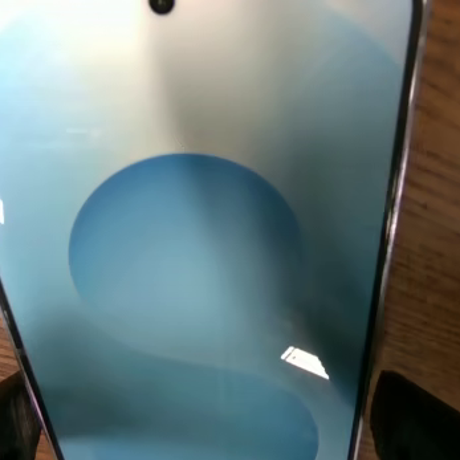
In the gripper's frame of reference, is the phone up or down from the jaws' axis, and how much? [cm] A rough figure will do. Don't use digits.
up six centimetres

